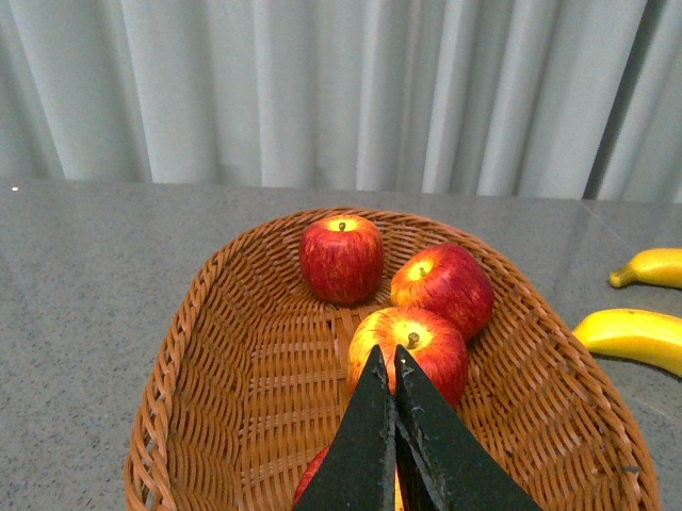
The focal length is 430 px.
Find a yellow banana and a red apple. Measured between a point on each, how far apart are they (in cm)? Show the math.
Yellow banana: at (645, 335), depth: about 32.0 cm
Red apple: at (437, 346), depth: about 23.3 cm
Offset in the image plane: about 17.9 cm
Depth offset = 32.0 - 23.3 = 8.7 cm
Distance = sqrt(offset in the image plane^2 + depth offset^2) = sqrt(17.9^2 + 8.7^2) = 19.9 cm
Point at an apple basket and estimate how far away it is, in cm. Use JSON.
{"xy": [245, 396], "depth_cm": 27.8}
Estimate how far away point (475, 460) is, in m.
0.06
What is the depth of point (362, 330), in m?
0.25
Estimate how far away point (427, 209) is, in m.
0.59
